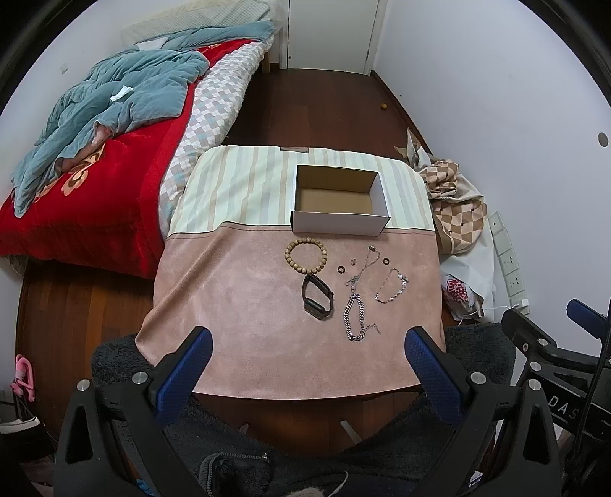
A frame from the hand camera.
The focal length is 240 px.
How far apart, point to point, are the surface at [411, 174] and the surface at [357, 187]? In centimeters, please. Round it.
18

For this image, determine the depth of the surface at [201, 96]. In centimeters, please. Round it.
62

Find the depth of the surface at [411, 174]. In centimeters, please. Round it.
54

What's the distance to the surface at [183, 201] from the camera position? In centimeters, please. Round it.
46

